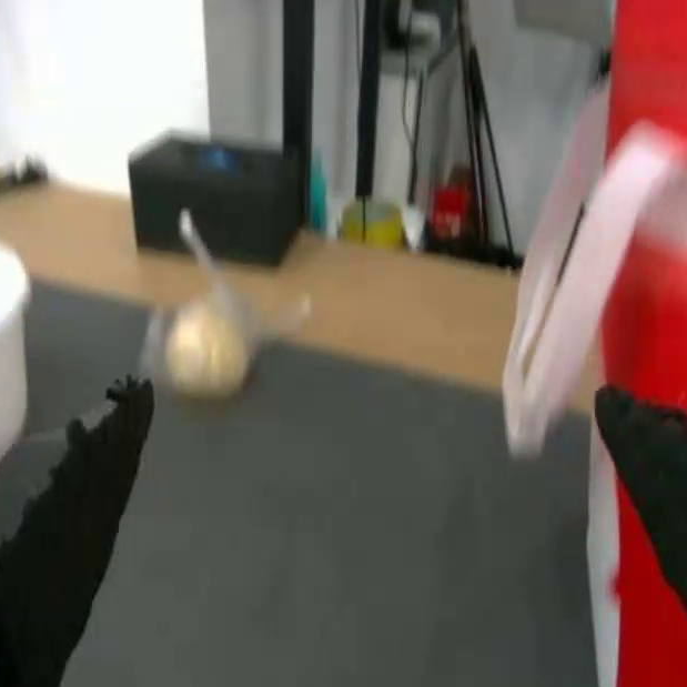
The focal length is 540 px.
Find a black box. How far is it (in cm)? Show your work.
Location: (238, 190)
Opposite edges: (131, 186), (301, 212)
Span in the image = √((301 - 131)² + (212 - 186)²) = 172 px
Real span ≈ 22.9 cm
Depth = focal length · real span / span in the image = 540 · 22.9 / 172 = 71.9 cm
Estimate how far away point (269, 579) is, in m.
0.375
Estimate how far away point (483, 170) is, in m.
2.984
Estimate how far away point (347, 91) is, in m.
1.459
